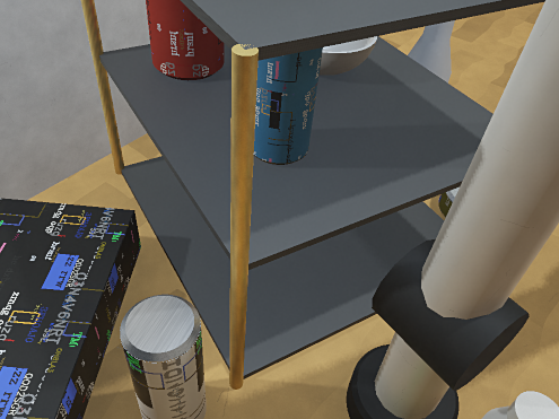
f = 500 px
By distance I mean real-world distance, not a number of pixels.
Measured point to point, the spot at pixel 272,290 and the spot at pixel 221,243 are 17.7 cm apart.
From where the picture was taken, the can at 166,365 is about 32.1 cm away.
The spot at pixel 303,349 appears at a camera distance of 47.6 cm.
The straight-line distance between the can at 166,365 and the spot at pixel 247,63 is 19.9 cm.
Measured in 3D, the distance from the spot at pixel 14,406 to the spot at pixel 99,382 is 8.6 cm.
